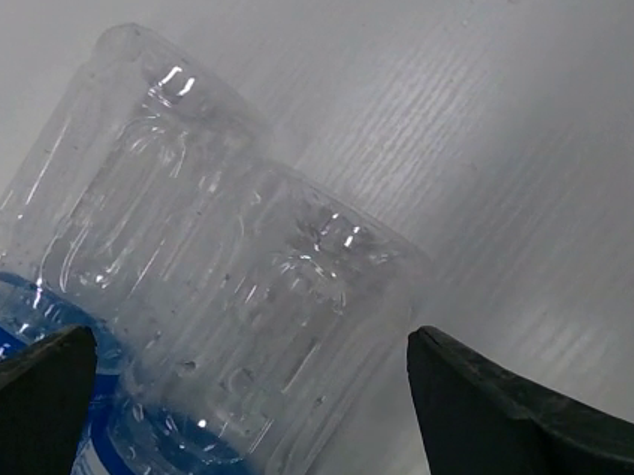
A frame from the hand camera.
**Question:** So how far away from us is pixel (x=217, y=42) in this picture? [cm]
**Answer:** 22.3

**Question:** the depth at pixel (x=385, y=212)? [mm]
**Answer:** 211

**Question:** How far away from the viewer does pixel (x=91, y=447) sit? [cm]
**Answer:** 15.8

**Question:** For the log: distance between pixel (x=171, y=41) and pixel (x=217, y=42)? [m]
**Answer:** 0.019

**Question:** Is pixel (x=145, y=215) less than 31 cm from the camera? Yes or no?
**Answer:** Yes

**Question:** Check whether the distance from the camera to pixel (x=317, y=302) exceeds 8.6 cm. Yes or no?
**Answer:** Yes

